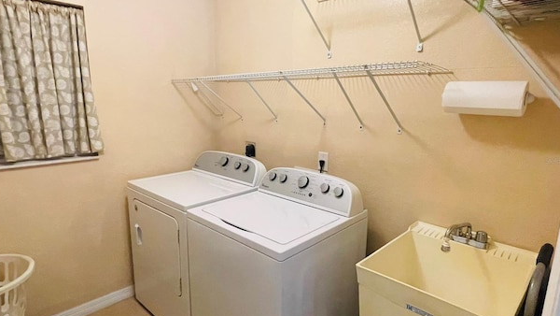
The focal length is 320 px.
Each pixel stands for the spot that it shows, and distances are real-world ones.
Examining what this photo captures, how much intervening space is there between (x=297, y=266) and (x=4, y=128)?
1.72 meters

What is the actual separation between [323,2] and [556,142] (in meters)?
1.34

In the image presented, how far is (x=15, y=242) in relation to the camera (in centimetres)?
185

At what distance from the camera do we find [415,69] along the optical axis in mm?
1514

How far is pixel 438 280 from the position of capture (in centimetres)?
146

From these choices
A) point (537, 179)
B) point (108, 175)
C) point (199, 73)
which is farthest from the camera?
point (199, 73)

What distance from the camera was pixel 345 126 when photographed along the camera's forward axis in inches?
73.1

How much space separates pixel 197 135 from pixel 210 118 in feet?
0.63

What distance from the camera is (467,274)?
136cm

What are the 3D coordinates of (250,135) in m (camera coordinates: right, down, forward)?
(-0.23, -0.18, 2.46)

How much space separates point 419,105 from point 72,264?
2.34 meters

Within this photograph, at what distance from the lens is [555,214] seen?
4.14 ft

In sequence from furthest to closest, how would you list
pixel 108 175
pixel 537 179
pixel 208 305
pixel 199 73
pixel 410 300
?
pixel 199 73
pixel 108 175
pixel 208 305
pixel 537 179
pixel 410 300

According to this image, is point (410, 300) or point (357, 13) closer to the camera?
point (410, 300)

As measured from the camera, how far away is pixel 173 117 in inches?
96.9

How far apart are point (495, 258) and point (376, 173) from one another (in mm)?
662

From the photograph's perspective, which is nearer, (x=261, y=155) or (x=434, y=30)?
(x=434, y=30)

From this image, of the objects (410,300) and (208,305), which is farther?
(208,305)

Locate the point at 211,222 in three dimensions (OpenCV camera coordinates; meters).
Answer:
(-0.33, 0.31, 1.50)

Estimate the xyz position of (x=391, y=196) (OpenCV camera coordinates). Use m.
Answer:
(0.60, 0.21, 1.71)

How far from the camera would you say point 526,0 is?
1.02 metres

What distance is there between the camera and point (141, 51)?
7.29 feet

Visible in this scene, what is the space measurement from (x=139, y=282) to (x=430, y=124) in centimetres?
214
